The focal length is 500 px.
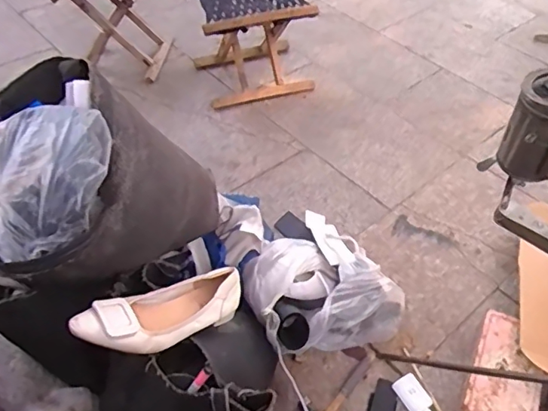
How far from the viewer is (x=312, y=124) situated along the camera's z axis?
1381mm

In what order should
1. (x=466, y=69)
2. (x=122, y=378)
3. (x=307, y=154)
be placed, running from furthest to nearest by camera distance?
(x=466, y=69) > (x=307, y=154) > (x=122, y=378)

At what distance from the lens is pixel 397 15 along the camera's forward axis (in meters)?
1.73

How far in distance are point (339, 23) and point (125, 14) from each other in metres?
0.72

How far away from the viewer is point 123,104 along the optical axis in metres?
0.80

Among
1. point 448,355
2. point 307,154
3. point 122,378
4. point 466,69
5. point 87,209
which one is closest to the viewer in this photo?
point 87,209

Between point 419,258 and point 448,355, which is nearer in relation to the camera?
point 448,355

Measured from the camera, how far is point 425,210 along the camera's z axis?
1.15 metres

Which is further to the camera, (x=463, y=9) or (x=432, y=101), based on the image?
(x=463, y=9)

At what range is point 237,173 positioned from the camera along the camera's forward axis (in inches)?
51.07

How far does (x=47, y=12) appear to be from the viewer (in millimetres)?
2380

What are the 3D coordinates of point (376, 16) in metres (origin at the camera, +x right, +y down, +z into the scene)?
(0.359, -0.658, 1.729)

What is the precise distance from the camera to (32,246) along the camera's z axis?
0.66 metres

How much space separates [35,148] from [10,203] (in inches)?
3.05

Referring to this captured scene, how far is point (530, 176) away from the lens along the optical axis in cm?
46.5

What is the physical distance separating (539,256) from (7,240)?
3.244ft

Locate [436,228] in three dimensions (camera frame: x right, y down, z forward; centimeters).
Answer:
(37.2, 5.1, 111.2)

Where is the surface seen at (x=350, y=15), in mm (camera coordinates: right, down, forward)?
(269, -665, 1749)

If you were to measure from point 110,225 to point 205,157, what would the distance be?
0.70m

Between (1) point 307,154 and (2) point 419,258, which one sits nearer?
(2) point 419,258

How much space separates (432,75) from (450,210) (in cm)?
52.8

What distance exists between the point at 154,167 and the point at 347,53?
1.03m

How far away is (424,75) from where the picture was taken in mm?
1482
